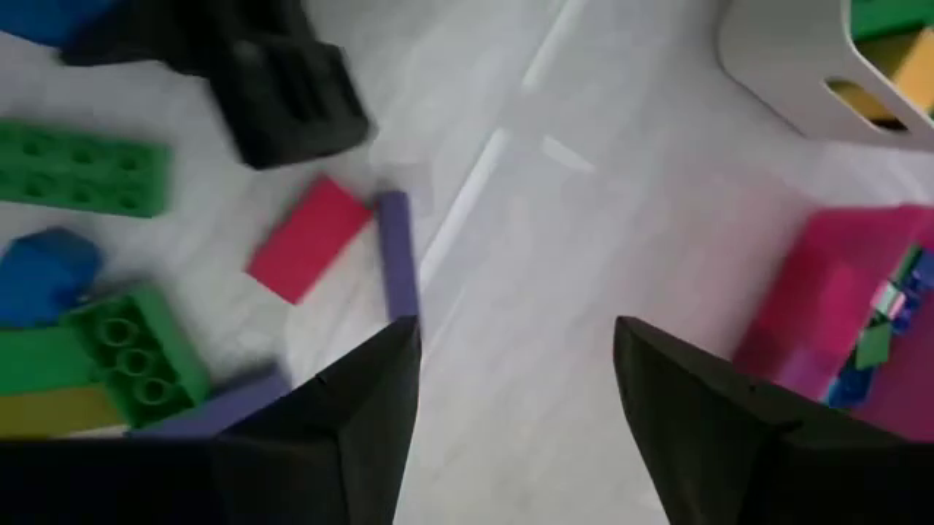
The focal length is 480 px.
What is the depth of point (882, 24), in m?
0.210
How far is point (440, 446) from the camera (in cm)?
29.0
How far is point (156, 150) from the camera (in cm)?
19.9
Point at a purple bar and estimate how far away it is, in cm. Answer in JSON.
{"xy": [394, 212], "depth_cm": 23.0}
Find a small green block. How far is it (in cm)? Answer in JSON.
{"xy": [47, 363], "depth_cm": 20.8}
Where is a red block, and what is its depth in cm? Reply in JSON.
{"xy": [307, 242], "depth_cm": 22.7}
